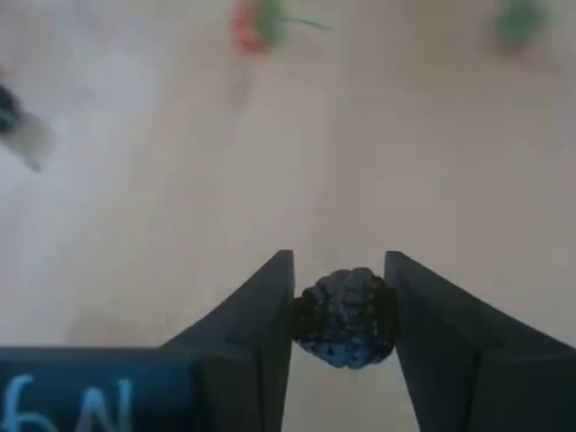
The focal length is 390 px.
Measured in 3D, the distance from point column 55, row 319 to point column 459, row 89 is 211 mm.
Measured from the camera, point column 55, row 319 is 162 mm away.
Point column 18, row 53 is at a depth of 236 mm.
The 3D distance between point column 468, row 162 and point column 18, row 53 comes to 260 mm.
